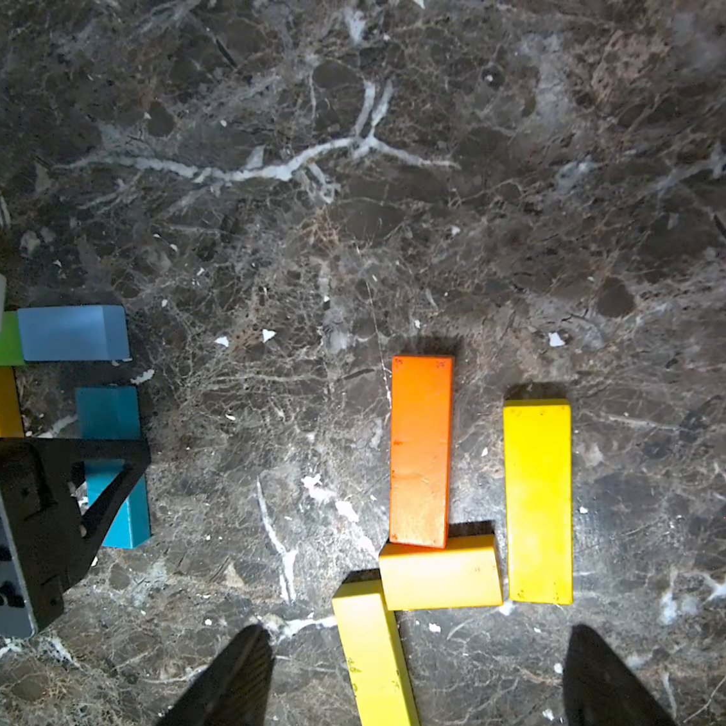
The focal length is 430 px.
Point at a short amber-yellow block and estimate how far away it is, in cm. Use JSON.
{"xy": [440, 572], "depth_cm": 21.7}
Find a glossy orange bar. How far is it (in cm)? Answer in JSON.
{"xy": [420, 450], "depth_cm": 21.1}
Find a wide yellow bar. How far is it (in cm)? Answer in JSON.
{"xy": [539, 499], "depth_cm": 20.1}
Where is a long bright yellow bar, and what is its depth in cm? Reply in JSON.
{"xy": [375, 665], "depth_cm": 23.3}
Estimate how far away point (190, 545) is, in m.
0.265
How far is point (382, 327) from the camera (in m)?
0.221
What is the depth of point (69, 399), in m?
0.269
